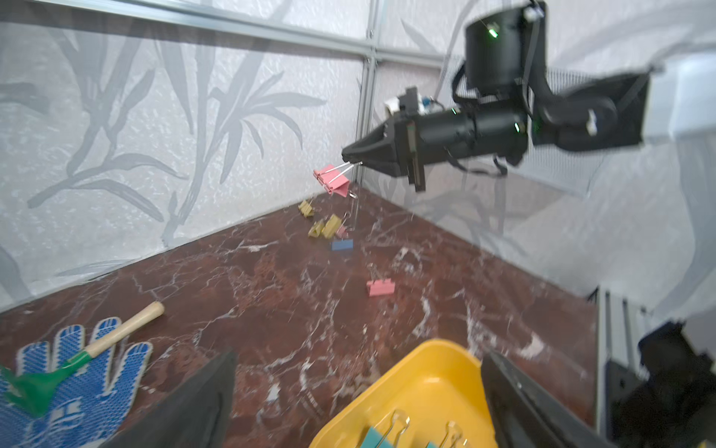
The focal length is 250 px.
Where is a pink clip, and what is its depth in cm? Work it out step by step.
Location: (379, 286)
Edges: (367, 289), (394, 285)
Span in pixels = sqrt((394 - 367)^2 + (289 - 285)^2) = 27 px
Actual span ≈ 5.4 cm
Depth = focal length * actual span / span in pixels = 250 * 5.4 / 27 = 50.0 cm
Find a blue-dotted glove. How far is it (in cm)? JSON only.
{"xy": [90, 405], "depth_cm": 28.9}
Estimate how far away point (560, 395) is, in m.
0.371
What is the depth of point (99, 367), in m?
0.322
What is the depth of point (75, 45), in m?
0.355
